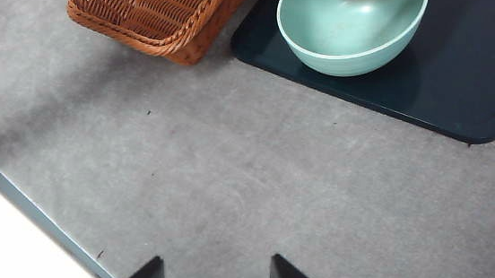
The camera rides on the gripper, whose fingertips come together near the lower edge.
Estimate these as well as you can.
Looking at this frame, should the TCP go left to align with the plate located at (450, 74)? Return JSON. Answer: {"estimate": false}
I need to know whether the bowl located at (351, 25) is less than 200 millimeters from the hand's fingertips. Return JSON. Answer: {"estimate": false}
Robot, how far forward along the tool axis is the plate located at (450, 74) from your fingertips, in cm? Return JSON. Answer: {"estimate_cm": 24.1}
